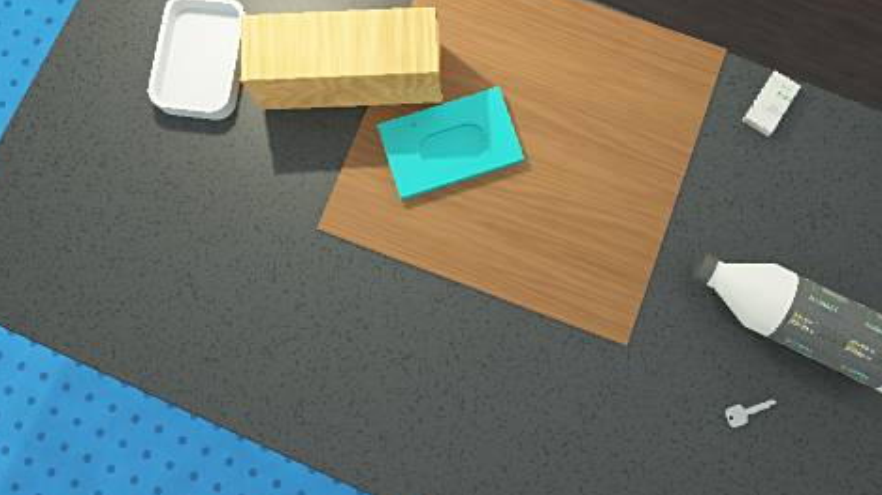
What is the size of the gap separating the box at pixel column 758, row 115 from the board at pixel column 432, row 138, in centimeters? 23
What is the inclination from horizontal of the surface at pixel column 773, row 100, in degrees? 1
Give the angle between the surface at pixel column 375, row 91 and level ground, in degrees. 90
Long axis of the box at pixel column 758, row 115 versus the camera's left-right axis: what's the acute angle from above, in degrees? 56
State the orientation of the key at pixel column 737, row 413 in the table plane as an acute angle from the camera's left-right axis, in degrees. 18
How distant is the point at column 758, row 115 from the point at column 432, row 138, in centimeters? 34
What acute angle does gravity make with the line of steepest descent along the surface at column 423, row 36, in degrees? 90
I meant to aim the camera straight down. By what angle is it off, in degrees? 9
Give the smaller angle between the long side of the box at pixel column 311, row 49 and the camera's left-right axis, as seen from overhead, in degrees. 2
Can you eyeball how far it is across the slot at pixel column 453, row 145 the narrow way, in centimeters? 4
